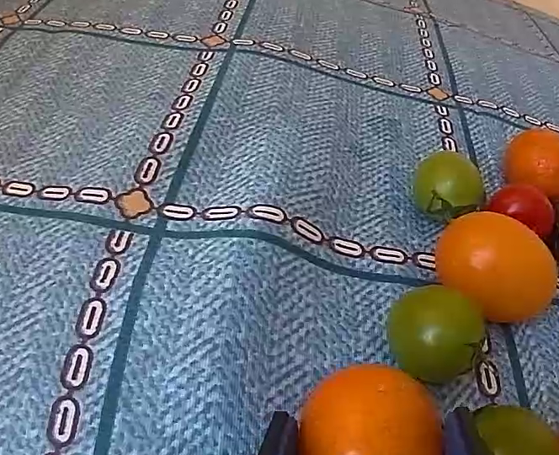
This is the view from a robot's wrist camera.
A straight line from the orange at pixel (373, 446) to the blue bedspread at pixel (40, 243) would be 12 centimeters long.
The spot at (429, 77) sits 29 centimeters from the camera.
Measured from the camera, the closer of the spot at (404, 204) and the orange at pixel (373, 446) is the orange at pixel (373, 446).
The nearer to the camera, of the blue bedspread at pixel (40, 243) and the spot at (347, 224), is the blue bedspread at pixel (40, 243).
